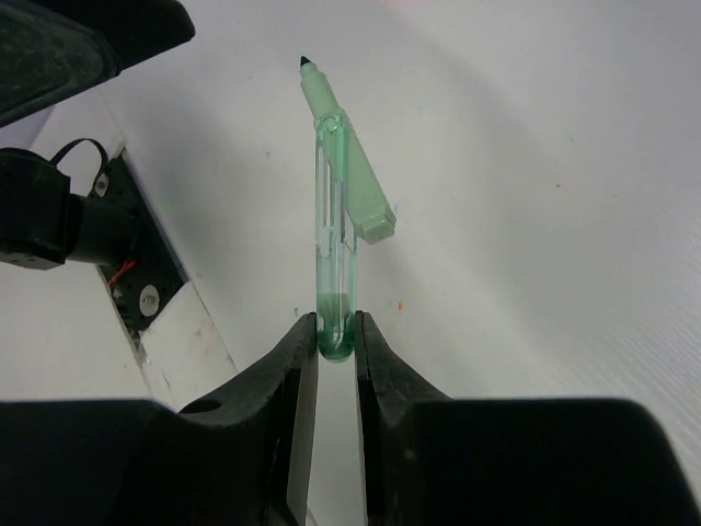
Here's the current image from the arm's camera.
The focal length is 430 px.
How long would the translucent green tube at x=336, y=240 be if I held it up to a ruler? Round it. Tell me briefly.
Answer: I'd guess 0.08 m.
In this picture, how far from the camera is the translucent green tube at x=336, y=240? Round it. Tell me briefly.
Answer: Depth: 0.14 m.
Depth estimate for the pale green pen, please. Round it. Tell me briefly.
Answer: Maybe 0.14 m.
